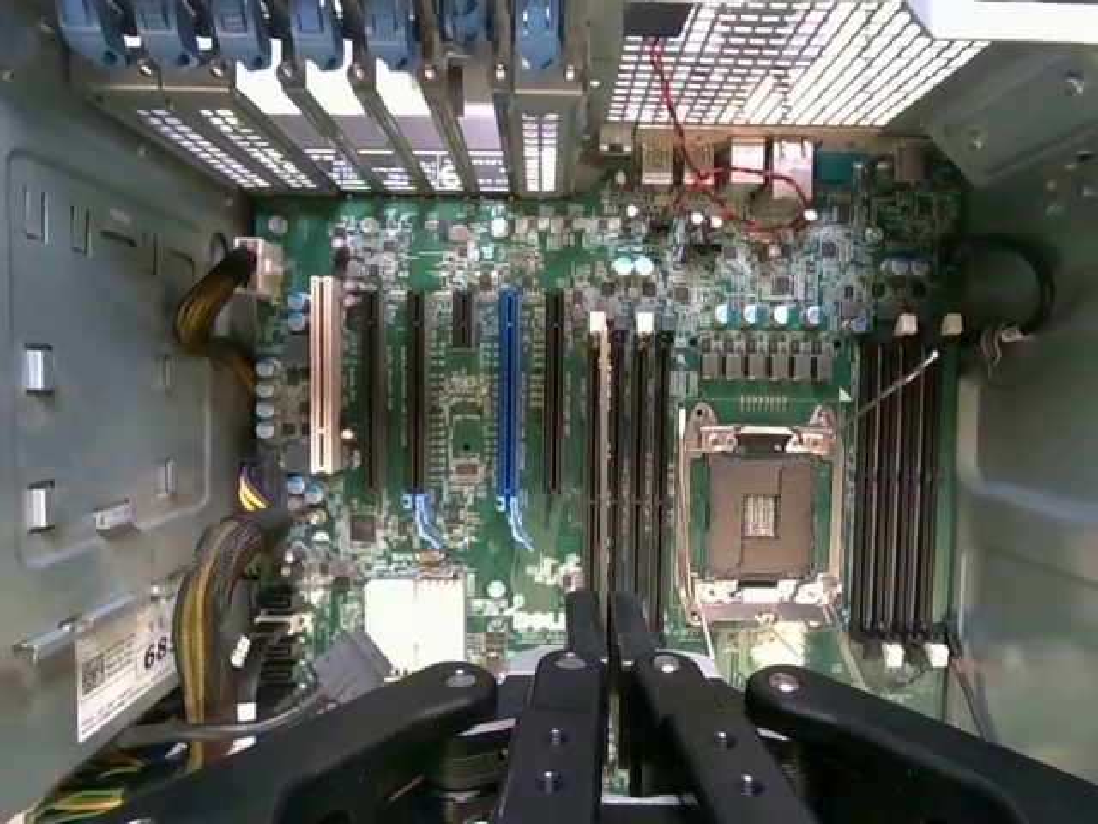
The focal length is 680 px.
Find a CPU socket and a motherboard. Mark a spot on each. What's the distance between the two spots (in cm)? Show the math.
CPU socket: at (762, 515), depth ≈ 31.0 cm
Motherboard: at (458, 438), depth ≈ 30.6 cm
Gap across the image ≈ 14.3 cm
Depth gap = 31.0 - 30.6 = 0.4 cm
Straight-line distance = √(gap across the image² + depth gap²) = √(14.3² + 0.4²) = 14.3 cm
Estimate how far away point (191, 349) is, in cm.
25.4
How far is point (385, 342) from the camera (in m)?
0.301
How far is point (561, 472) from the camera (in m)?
0.304
